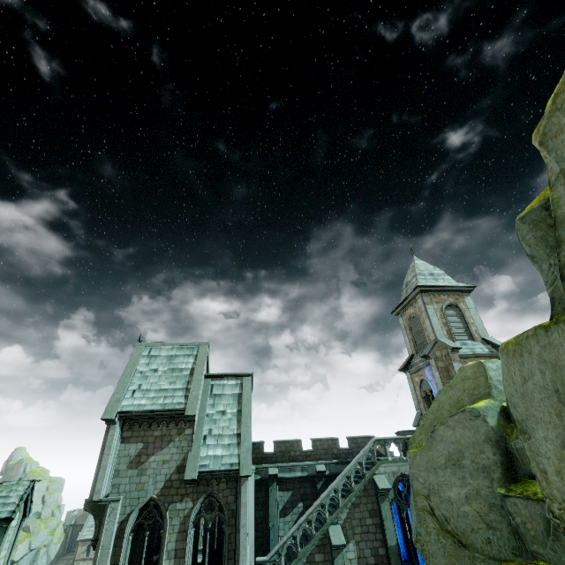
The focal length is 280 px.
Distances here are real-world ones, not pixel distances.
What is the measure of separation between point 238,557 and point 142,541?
9566 millimetres

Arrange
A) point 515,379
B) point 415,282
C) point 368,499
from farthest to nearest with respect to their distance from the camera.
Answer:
point 415,282, point 368,499, point 515,379

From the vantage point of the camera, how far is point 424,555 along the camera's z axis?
7.75 m

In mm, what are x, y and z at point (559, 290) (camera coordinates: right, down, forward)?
(4099, 124, 4184)

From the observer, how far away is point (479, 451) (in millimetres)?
7840

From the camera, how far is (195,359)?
69.3 ft

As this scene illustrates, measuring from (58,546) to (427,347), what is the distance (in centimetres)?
8039

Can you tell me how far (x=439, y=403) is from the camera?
10320 millimetres

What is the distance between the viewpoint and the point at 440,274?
2838 cm

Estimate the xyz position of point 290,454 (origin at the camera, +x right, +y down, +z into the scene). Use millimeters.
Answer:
(616, 14094, 23188)

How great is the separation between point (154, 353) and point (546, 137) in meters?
23.2

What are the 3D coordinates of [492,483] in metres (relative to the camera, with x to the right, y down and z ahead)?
(5.44, 5.21, 7.32)

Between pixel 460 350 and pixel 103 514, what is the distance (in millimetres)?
25868

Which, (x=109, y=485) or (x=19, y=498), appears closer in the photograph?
(x=19, y=498)

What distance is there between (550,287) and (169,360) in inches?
847

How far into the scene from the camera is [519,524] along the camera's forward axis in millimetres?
6258

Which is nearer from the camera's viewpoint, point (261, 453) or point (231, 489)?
point (231, 489)

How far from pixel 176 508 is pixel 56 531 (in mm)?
69603

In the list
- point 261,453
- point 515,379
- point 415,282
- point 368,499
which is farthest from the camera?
point 415,282

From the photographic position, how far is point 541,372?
349 cm

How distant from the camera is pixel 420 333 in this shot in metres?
26.2

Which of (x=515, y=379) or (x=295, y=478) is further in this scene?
(x=295, y=478)

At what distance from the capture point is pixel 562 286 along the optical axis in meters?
2.91
